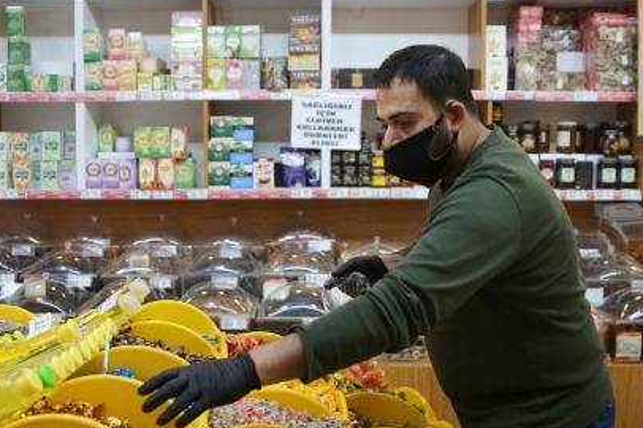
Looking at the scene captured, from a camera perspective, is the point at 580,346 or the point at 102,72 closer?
the point at 580,346

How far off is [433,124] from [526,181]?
0.74 ft

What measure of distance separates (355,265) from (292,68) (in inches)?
60.1

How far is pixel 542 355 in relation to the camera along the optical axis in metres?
1.55

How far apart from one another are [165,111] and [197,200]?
49 cm

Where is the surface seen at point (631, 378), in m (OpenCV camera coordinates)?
(1.20, 0.64, 2.74)

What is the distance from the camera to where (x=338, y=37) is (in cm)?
362

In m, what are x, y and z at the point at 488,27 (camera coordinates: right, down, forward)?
(0.77, -0.86, 3.26)

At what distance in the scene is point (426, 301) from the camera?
1246 mm

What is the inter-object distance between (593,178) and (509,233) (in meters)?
2.19

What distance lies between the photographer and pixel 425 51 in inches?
57.2

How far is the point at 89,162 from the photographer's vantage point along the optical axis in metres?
3.26

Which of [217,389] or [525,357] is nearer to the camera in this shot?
[217,389]

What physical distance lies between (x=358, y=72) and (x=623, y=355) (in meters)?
1.68

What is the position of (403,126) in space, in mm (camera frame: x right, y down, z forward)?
(174, -188, 1502)

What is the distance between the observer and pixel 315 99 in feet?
10.6

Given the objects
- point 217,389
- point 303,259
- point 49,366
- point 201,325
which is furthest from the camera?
point 303,259

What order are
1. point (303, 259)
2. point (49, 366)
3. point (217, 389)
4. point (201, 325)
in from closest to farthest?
point (217, 389) < point (49, 366) < point (201, 325) < point (303, 259)

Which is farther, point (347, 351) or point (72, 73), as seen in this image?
point (72, 73)

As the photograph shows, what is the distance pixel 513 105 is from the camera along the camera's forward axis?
12.0 ft

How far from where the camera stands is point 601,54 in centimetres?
329

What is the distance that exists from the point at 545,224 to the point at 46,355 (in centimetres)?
115

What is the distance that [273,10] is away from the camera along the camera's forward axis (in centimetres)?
359
